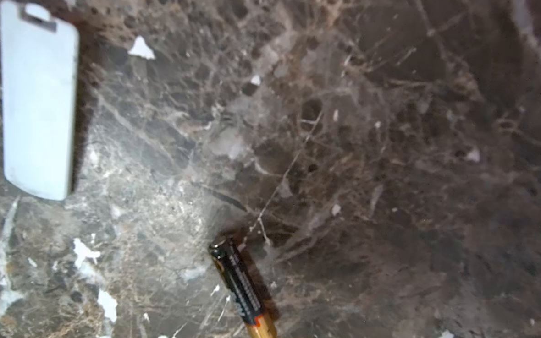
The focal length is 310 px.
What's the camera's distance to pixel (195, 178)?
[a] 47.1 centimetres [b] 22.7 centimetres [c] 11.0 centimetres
[c] 11.0 centimetres
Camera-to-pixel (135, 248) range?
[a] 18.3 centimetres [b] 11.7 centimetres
[b] 11.7 centimetres
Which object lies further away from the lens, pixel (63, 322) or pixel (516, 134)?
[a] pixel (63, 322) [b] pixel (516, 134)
[a] pixel (63, 322)
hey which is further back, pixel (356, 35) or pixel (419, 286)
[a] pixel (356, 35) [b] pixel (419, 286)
[b] pixel (419, 286)
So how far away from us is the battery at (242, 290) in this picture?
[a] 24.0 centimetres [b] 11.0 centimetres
[b] 11.0 centimetres
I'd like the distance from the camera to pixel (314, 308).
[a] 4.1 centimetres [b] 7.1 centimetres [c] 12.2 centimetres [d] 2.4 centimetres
[c] 12.2 centimetres
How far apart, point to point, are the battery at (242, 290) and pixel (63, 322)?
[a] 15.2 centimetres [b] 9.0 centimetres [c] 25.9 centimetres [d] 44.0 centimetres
[b] 9.0 centimetres
